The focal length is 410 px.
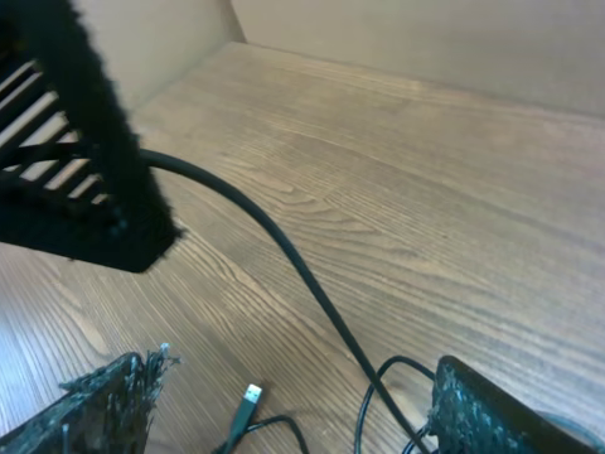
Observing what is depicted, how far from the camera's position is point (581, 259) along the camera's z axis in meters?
0.355

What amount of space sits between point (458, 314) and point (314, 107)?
0.390 metres

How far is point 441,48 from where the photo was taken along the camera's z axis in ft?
1.749

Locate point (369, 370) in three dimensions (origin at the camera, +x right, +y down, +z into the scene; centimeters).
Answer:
(5.6, 11.9, 34.0)

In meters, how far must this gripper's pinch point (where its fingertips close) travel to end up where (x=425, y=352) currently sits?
0.279

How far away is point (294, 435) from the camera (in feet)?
1.093

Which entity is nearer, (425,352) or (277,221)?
(425,352)

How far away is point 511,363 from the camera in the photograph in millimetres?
319

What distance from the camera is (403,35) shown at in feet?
1.846

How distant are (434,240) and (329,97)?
12.50 inches

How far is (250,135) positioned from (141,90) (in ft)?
1.086

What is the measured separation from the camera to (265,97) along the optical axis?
0.688 m

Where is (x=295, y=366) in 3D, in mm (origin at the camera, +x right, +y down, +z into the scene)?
(-6, 126, 371)

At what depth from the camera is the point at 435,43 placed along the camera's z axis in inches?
21.05

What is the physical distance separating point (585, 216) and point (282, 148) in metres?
0.370

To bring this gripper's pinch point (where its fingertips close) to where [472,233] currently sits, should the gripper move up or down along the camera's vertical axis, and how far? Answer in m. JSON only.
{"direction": "up", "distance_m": 0.028}

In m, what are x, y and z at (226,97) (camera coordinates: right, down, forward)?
(-0.136, -0.231, 0.729)

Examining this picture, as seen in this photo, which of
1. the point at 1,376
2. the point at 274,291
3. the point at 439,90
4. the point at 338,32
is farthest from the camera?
the point at 338,32

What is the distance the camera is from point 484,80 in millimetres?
520

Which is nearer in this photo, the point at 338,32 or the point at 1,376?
the point at 1,376

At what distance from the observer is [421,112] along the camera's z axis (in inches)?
21.37

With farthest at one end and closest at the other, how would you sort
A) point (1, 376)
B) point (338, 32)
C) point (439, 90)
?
point (338, 32) → point (439, 90) → point (1, 376)

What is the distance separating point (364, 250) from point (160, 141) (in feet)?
1.457

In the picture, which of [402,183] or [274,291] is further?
[402,183]

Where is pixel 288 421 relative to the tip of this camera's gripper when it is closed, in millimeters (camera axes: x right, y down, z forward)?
(-11, 128, 247)

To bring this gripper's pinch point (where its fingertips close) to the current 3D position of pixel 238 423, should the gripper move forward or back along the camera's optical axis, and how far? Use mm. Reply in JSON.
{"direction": "forward", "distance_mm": 253}

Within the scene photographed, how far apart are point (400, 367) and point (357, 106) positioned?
15.18 inches
